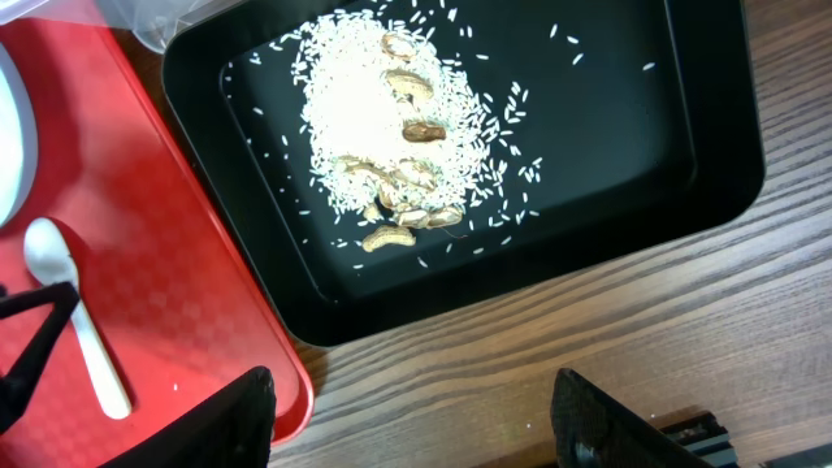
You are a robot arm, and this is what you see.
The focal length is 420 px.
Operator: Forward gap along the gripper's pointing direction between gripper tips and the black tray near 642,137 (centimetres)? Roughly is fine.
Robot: 17 centimetres along the approach axis.
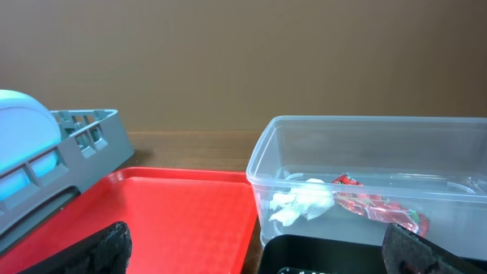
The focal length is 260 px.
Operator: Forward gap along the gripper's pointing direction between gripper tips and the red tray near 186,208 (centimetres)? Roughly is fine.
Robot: 24 centimetres along the approach axis.
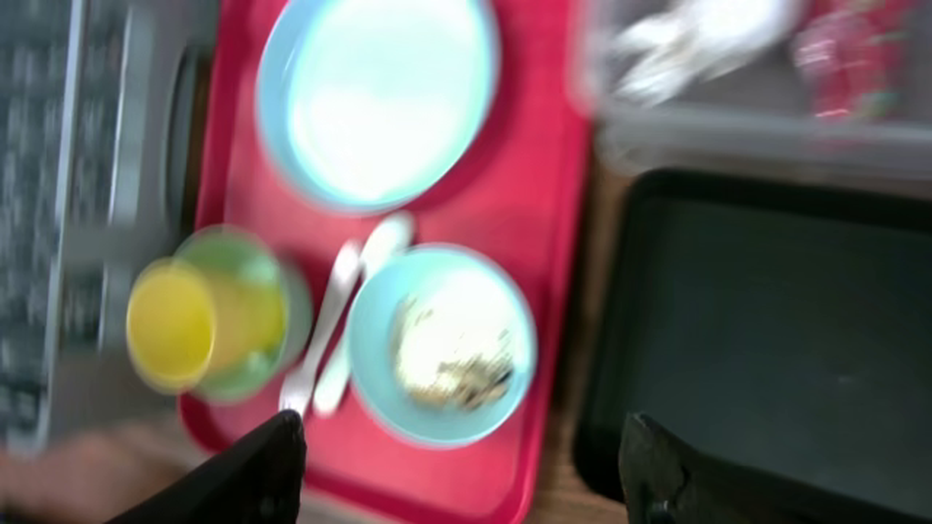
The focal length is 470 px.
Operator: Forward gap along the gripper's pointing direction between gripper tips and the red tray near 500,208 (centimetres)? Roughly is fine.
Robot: 23 centimetres along the approach axis.
